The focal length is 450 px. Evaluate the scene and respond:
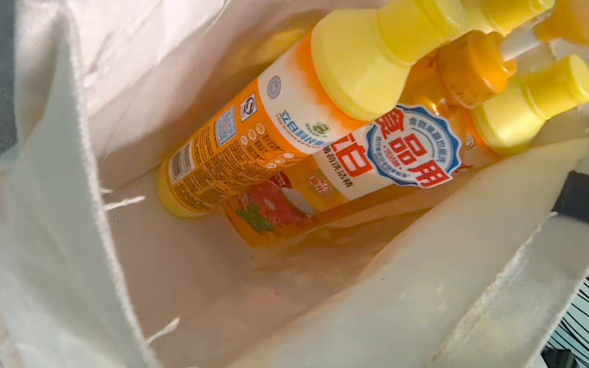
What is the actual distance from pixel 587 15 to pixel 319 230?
0.725 feet

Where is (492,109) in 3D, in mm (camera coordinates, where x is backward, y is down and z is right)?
(-306, -43, 117)

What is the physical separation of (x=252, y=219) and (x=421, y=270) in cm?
16.9

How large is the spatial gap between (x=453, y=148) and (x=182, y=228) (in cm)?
20.2

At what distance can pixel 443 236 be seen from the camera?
0.812 feet

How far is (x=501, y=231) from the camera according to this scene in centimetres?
25.1

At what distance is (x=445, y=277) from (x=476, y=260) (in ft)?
0.072

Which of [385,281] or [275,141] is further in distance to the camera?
[275,141]

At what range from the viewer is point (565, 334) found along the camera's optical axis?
0.721 metres

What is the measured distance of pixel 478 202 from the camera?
0.273 meters

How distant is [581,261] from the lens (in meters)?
0.239

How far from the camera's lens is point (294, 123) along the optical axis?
9.72 inches

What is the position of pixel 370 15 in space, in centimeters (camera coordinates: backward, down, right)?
(-22.5, -7.5, 3.3)

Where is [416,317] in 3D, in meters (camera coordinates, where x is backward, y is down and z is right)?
(-0.195, 0.050, 0.046)

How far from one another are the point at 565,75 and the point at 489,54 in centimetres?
6.5

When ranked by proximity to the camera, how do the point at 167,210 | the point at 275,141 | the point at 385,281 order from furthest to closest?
the point at 167,210 → the point at 275,141 → the point at 385,281

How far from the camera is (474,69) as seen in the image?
0.258 meters

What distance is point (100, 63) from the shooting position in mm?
119

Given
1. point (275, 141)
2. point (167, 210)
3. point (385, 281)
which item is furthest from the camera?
point (167, 210)

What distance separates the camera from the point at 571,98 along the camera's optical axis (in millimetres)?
297
